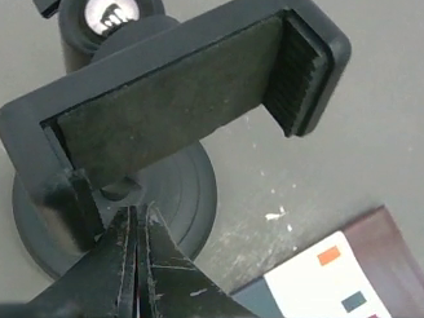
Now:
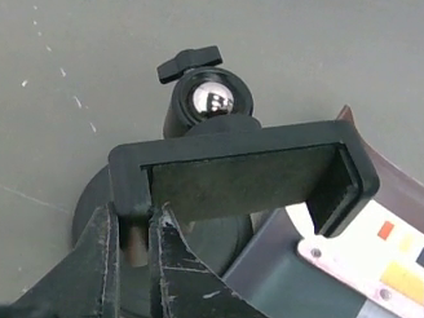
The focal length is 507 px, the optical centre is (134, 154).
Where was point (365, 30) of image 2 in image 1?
out of view
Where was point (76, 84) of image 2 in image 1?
hidden
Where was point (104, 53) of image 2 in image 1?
hidden
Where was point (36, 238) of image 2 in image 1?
[7, 212]
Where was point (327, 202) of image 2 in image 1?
moved
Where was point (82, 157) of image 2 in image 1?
hidden
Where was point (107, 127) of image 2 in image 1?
hidden
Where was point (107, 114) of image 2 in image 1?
hidden
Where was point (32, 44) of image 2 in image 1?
hidden
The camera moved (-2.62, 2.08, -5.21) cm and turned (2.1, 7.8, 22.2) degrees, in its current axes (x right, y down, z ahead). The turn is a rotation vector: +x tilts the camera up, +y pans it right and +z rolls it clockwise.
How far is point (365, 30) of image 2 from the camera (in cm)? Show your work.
In image 1: out of view, so can't triangulate
Estimated depth ≈ 39.0 cm
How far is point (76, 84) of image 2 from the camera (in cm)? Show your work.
In image 1: hidden, so can't triangulate
Estimated depth ≈ 36.5 cm
